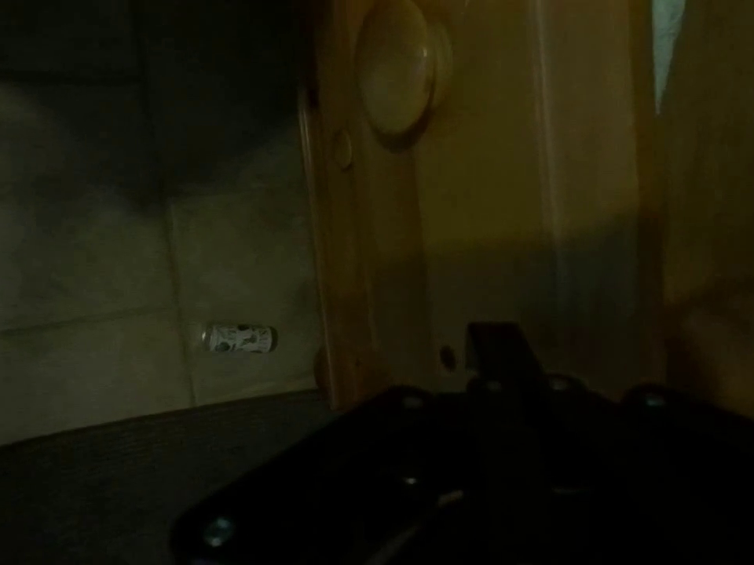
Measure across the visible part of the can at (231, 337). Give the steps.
True size ≈ 11.5 cm
Opposite edges: (198, 336), (277, 340)
Size in the image = sqrt((277 - 198)^2 + (340 - 336)^2) = 79 px
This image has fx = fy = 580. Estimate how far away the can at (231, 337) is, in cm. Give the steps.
Distance from the camera = focal length * true size / size in the image = 580 * 11.5 / 79 = 84.4 cm
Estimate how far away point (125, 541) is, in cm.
83.2
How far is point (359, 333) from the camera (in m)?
0.77
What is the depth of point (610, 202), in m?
0.17
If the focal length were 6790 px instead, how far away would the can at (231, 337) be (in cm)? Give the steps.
Distance from the camera = focal length * true size / size in the image = 6790 * 11.5 / 79 = 988.4 cm
